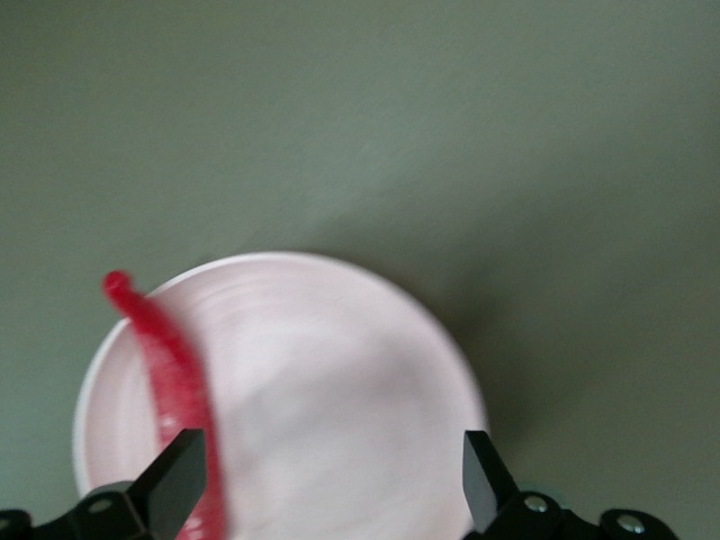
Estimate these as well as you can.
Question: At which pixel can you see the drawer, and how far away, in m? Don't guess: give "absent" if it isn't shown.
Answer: absent

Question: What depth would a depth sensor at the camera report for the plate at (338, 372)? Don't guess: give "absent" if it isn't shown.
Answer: 0.22 m

